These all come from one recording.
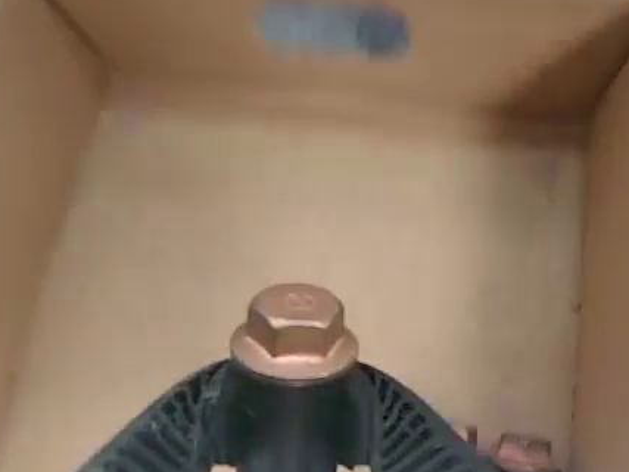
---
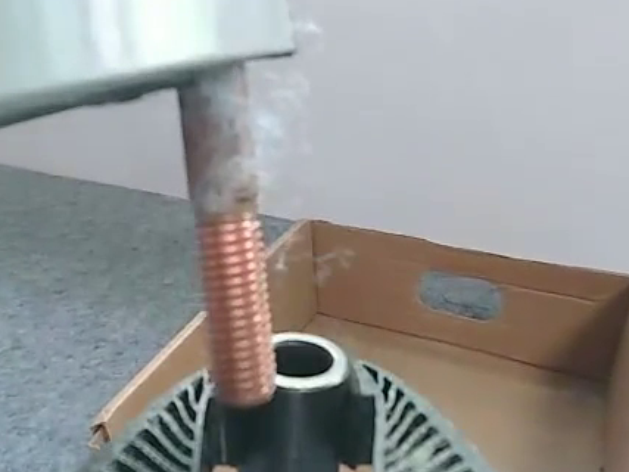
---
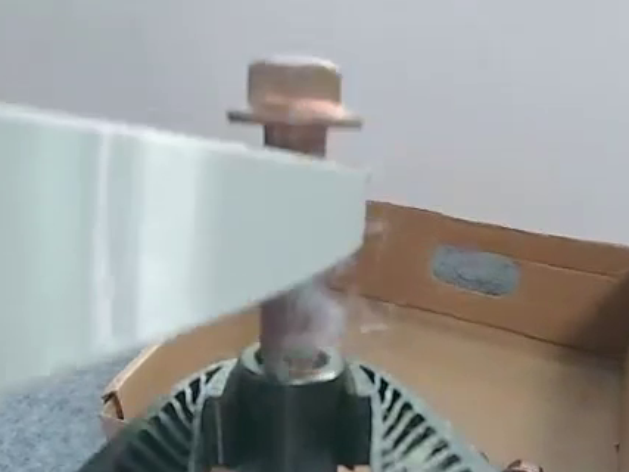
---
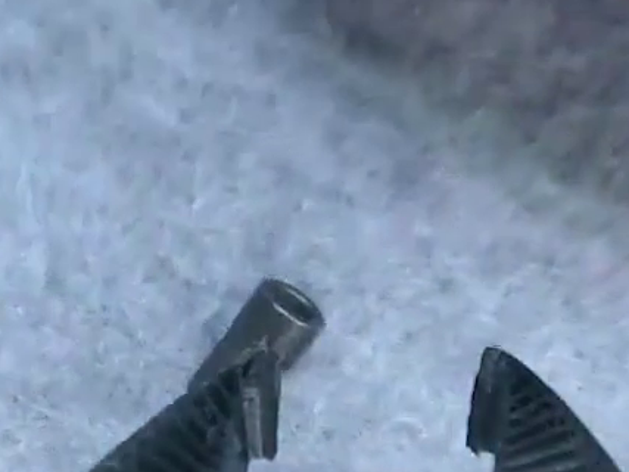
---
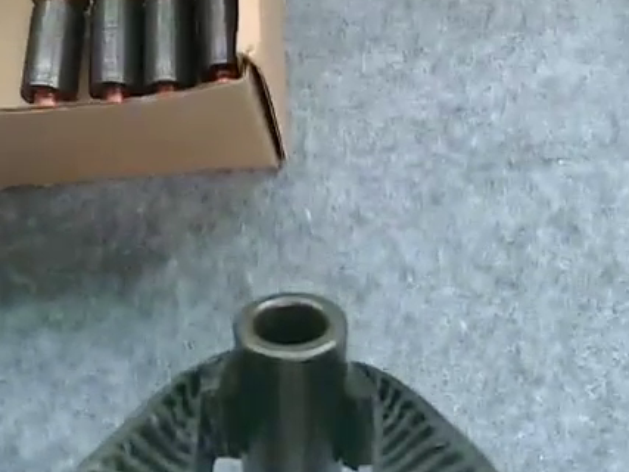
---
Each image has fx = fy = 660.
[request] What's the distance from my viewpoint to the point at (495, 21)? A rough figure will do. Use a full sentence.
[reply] The depth of the point at (495, 21) is 0.24m.
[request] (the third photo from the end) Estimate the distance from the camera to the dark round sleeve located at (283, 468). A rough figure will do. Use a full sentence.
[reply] The camera depth at the dark round sleeve located at (283, 468) is 0.11m.
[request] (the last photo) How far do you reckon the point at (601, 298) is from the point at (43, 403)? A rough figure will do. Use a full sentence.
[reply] The point at (43, 403) lies at a distance from the point at (601, 298) of about 0.18m.
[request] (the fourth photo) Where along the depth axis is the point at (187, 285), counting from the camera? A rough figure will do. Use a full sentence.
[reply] The depth of the point at (187, 285) is 0.17m.
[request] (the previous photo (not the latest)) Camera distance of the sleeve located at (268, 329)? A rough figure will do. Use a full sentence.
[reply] In camera coordinates, the sleeve located at (268, 329) has a depth of 0.16m.
